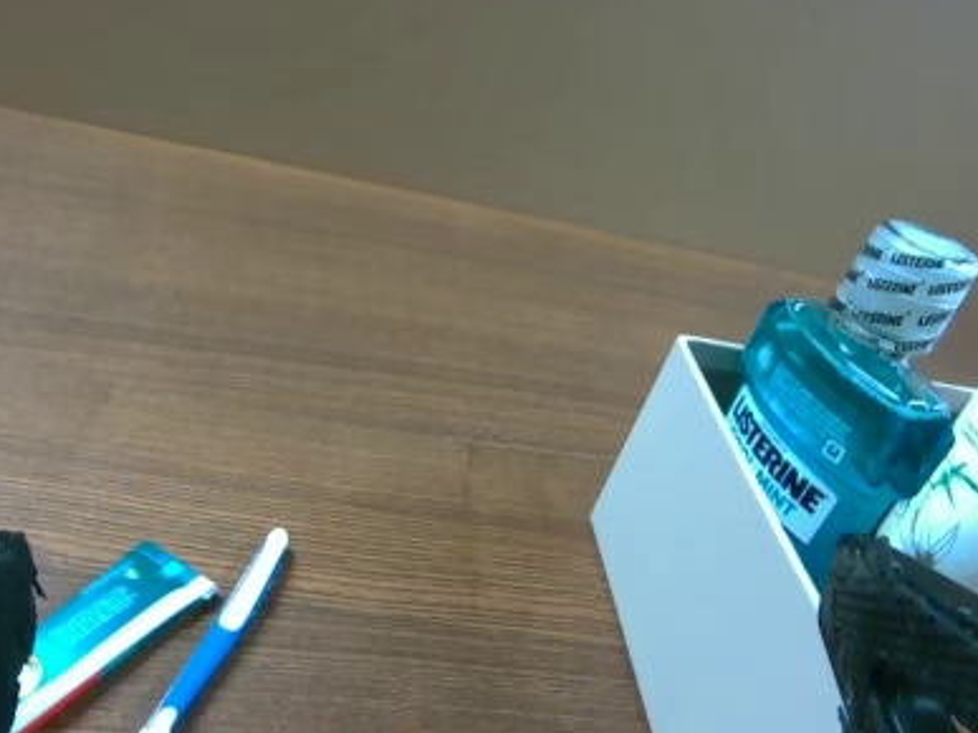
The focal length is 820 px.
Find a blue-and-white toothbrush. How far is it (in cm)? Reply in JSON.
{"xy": [261, 575], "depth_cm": 28.3}
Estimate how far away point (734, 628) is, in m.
0.240
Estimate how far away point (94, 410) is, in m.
0.346
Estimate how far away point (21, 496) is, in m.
0.299
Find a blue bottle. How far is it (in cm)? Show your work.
Position in the image: (840, 415)
Opposite edges: (777, 302), (936, 461)
Apparent size = sqrt((936 - 777)^2 + (461 - 302)^2) = 225 px
True size ≈ 6.9 cm
Depth = focal length * true size / apparent size = 820 * 6.9 / 225 = 25.1 cm
